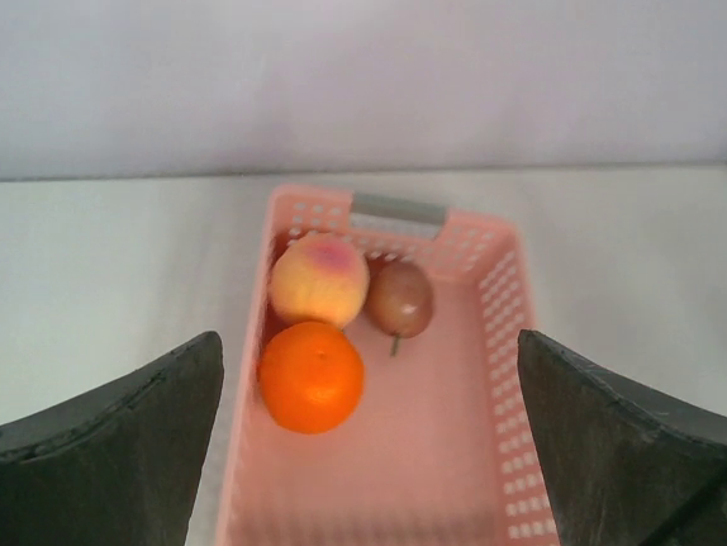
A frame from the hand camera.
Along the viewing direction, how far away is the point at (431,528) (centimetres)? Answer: 35.0 centimetres.
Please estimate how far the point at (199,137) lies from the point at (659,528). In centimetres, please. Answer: 45.1 centimetres.
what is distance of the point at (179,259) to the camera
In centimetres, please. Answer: 42.9 centimetres.
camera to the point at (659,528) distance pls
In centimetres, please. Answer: 7.4 centimetres.
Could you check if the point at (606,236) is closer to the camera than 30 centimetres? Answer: No.
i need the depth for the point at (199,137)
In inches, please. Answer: 17.6 inches.
